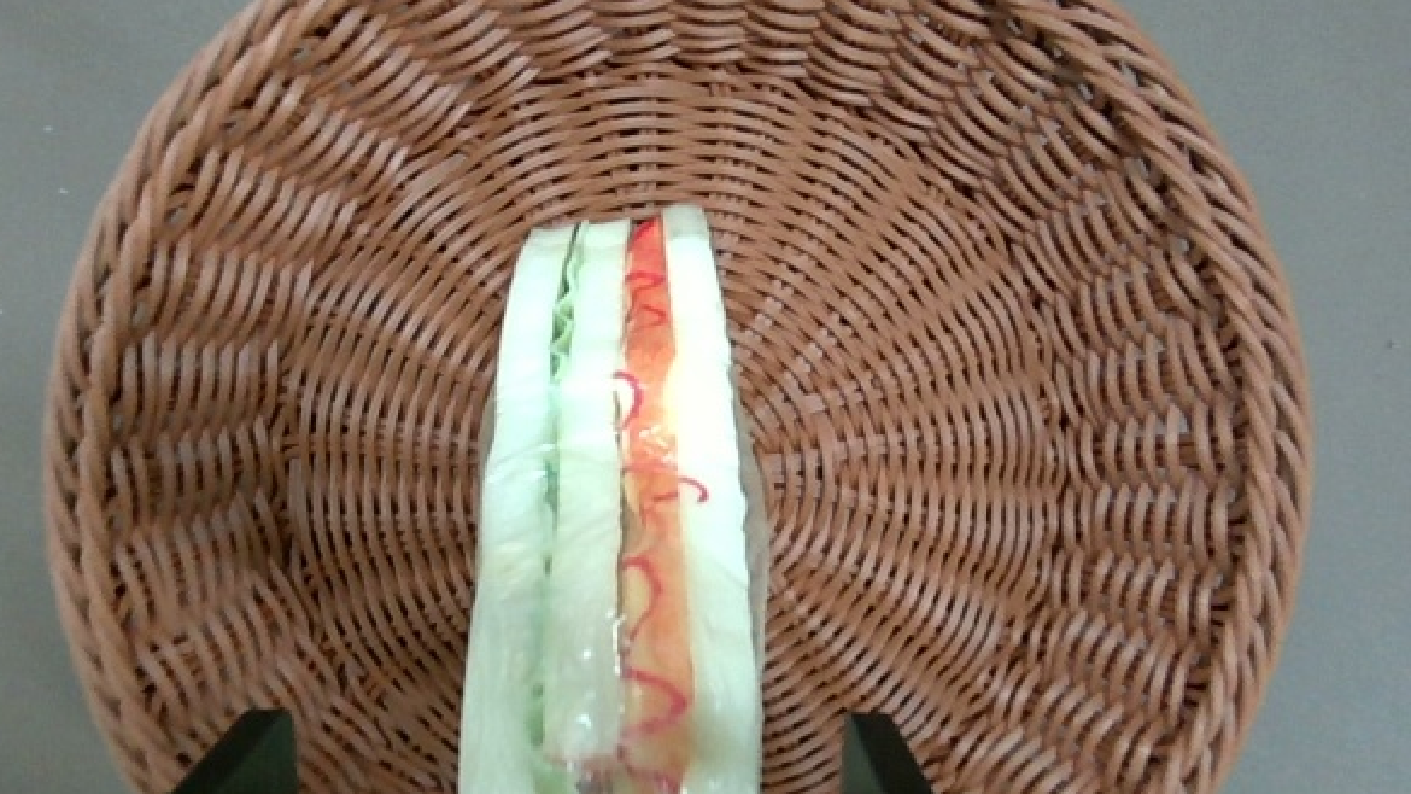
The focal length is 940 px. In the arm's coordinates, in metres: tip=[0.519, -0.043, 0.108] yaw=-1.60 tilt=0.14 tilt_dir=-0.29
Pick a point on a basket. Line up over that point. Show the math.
Basket: pixel (1011, 319)
Where the gripper would land: (576, 727)
Offset right in the picture: about 0.118 m
Offset up in the picture: about 0.076 m
Picture right, in the arm's axes = (cos(yaw), sin(yaw)) = (cos(-1.60), sin(-1.60)) = (-0.029, -1.000)
Picture up, in the arm's axes = (-sin(yaw), cos(yaw)) = (1.000, -0.029)
Move = offset right * picture right + offset up * picture up = 0.118 * (-0.029, -1.000) + 0.076 * (1.000, -0.029) = (0.073, -0.120) m
Goal = tip + move = (0.519, -0.043) + (0.073, -0.120) = (0.592, -0.163) m
Distance to move = sqrt(0.073^2 + (-0.120)^2) = 0.140 m
Lined up already (within 0.02 m)? 0.140 >= 0.02, so no
